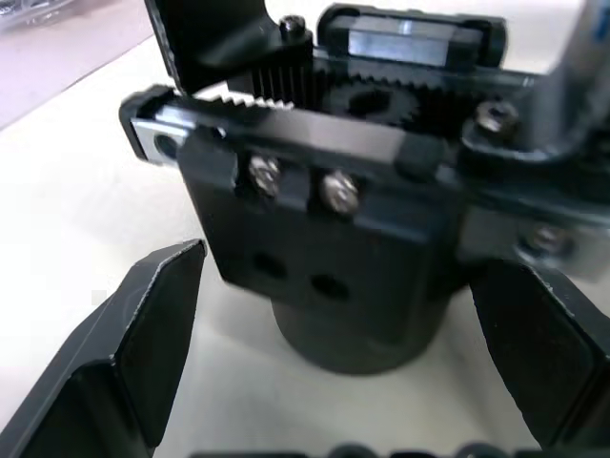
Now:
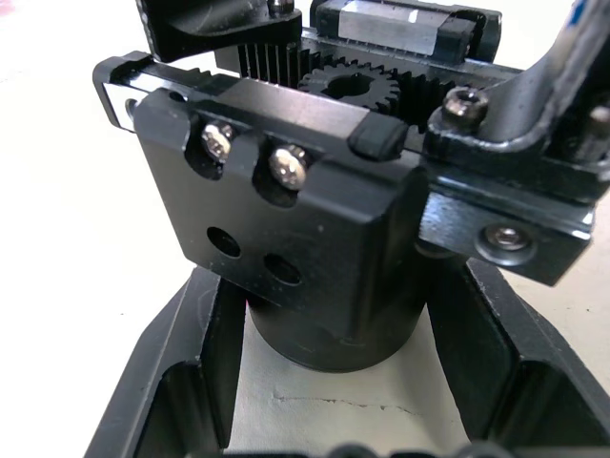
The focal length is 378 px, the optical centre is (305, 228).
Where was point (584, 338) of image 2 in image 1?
out of view
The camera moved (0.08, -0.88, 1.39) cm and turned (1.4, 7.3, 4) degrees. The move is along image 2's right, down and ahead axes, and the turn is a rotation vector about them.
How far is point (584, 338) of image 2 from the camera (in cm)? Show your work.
Same point in image 1: out of view, so can't triangulate
Depth by eye: about 9.3 cm
